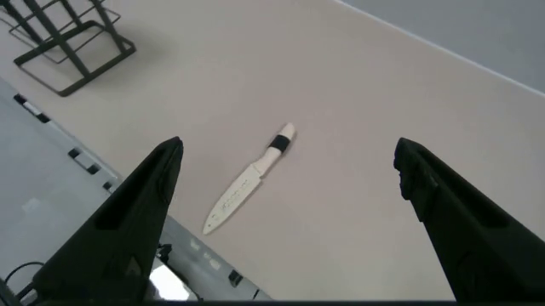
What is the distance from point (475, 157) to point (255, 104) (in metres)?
0.37

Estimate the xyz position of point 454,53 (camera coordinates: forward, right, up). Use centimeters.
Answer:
(58.3, 39.0, 21.1)

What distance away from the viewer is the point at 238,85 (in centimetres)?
47.1

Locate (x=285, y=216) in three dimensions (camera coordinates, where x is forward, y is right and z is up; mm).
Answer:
(369, 20, -84)

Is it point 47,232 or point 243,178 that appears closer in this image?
point 243,178

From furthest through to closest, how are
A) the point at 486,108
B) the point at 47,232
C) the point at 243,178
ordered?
the point at 47,232, the point at 486,108, the point at 243,178

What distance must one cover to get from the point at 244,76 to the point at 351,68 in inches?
7.95

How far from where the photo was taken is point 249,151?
1.345ft

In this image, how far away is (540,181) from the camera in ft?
1.43

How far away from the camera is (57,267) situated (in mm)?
63

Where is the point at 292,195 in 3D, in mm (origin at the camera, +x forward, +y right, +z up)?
(383, 31, -60)

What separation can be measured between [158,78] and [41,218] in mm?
1079

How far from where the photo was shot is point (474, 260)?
0.07 meters

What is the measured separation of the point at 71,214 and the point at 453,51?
140.3 cm

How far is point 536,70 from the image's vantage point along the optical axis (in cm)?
52.8

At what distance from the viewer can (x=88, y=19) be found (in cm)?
53.4

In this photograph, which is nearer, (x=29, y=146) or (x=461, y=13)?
(x=461, y=13)

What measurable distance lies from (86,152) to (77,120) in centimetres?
5.1

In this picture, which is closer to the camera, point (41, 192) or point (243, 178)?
point (243, 178)

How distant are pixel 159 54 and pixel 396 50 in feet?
1.51

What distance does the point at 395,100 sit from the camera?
0.49 meters

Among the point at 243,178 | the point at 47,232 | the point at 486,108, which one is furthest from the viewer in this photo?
the point at 47,232

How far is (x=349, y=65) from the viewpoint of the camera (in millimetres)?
526
